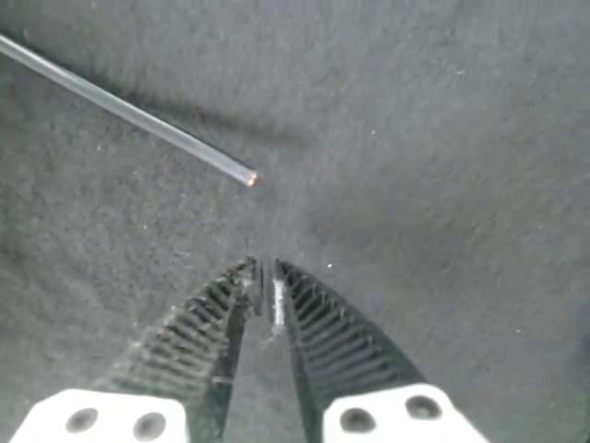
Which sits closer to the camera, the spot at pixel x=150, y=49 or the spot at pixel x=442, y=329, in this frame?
The spot at pixel x=150, y=49.
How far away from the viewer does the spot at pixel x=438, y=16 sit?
122 millimeters.
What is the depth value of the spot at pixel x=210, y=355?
90 millimeters.
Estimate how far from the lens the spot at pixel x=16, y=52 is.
124 millimeters.
